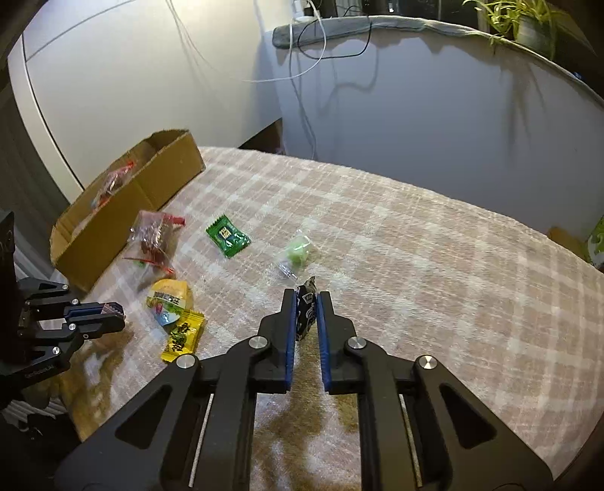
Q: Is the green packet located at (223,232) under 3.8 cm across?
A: yes
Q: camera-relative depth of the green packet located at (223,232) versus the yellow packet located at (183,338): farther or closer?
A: farther
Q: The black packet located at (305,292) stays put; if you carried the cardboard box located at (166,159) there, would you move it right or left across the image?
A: right
